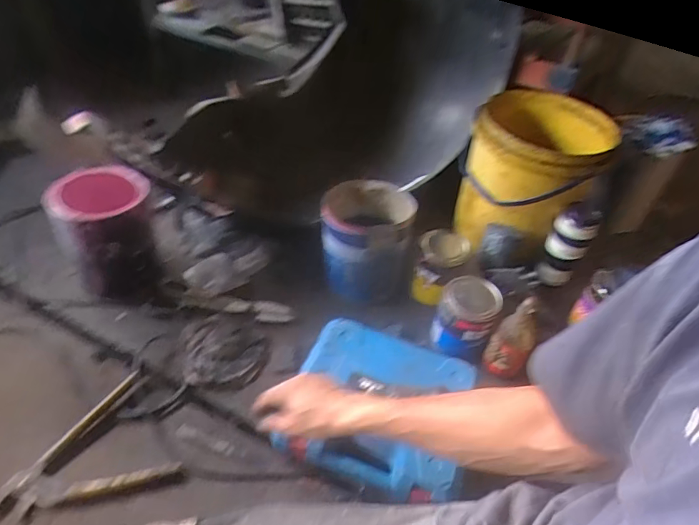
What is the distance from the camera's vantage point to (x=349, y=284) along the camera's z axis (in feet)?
2.940

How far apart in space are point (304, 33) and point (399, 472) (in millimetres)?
1055

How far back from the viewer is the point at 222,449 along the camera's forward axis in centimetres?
70.3

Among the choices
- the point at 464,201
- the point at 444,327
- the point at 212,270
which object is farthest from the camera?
the point at 464,201

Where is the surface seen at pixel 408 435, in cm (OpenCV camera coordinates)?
(6.2, 18.3, 48.8)

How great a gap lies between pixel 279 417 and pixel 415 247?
17.57 inches

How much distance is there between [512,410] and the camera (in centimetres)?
44.5

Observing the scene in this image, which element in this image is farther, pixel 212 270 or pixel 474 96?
pixel 474 96

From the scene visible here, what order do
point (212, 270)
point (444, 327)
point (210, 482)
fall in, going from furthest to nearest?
point (212, 270) > point (444, 327) > point (210, 482)

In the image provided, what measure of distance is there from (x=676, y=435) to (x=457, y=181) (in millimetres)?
846

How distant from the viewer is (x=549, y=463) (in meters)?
0.425

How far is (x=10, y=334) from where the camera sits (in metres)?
0.797

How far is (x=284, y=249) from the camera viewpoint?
99.6 cm

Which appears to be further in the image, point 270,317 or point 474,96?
point 474,96

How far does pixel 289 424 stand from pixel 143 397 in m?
0.338

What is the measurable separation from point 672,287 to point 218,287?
77.9cm

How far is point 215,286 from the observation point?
0.902 metres

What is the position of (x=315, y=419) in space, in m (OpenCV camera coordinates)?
(-0.038, 0.176, 0.517)

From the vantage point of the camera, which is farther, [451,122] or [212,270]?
[451,122]

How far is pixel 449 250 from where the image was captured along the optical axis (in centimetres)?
88.6

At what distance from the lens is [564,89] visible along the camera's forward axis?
982 mm

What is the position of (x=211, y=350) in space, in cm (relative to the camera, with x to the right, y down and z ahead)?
(-24.0, 15.3, 80.0)

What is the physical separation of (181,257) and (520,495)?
805 millimetres
